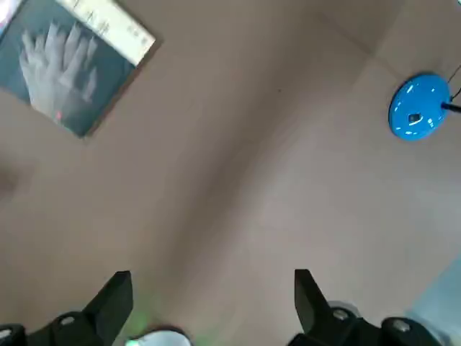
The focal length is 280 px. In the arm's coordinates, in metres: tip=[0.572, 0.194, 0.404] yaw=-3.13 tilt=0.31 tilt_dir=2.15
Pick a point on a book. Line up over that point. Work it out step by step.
Book: pixel (70, 53)
Spot straight below the gripper: (190, 127)
Error right in the picture: about -0.179 m
Error up in the picture: about 0.128 m
Picture right, in the arm's axes = (cos(yaw), sin(yaw)) = (cos(-3.13), sin(-3.13)) = (-1.000, -0.012)
Picture up, in the arm's axes = (-sin(yaw), cos(yaw)) = (0.012, -1.000)
Move = error right * picture right + error up * picture up = -0.179 * (-1.000, -0.012) + 0.128 * (0.012, -1.000) = (0.181, -0.126) m
Goal = tip + move = (0.572, 0.194) + (0.181, -0.126) = (0.753, 0.068) m
Distance to move = sqrt(0.181^2 + (-0.126)^2) = 0.221 m
Lined up already (within 0.02 m)? 0.221 >= 0.02, so no
